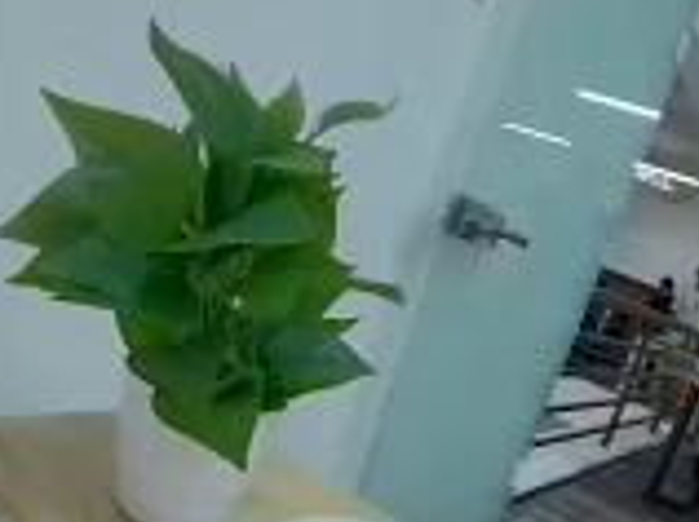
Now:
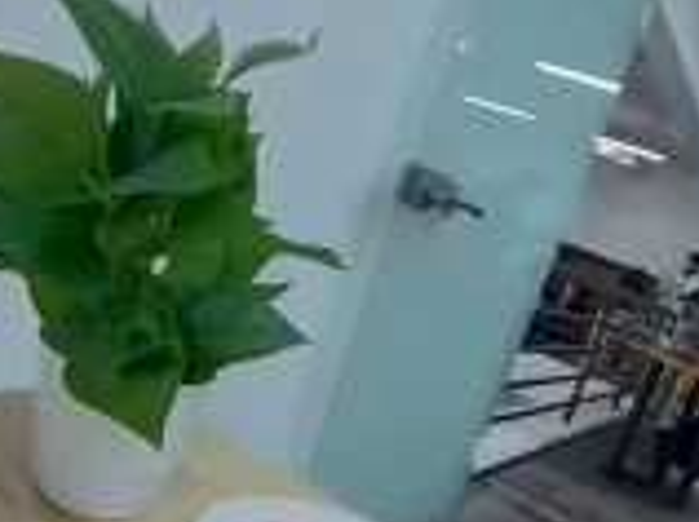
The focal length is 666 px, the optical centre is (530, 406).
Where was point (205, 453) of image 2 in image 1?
[272, 475]
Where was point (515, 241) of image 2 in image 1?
[557, 268]
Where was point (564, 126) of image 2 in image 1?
[604, 154]
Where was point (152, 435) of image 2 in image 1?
[237, 459]
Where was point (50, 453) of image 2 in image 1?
[132, 473]
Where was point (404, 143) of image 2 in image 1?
[452, 175]
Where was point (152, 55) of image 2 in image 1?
[240, 110]
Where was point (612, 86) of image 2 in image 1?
[652, 113]
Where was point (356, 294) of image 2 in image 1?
[406, 322]
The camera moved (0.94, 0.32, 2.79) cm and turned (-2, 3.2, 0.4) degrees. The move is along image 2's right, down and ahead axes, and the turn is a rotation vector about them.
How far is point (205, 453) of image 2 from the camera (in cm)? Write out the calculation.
In image 1: (272, 475)
Lens distortion: too large to triangulate
Estimated depth ≈ 50.1 cm
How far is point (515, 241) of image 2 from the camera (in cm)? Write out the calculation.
In image 1: (557, 268)
Lens distortion: small
Without the rotation = (557, 268) rotated by (2, -3.2, -0.4) degrees = (519, 244)
Parallax in x = 519 − 515 = 4 px, too small to triangulate
Estimated depth ≈ 162.0 cm
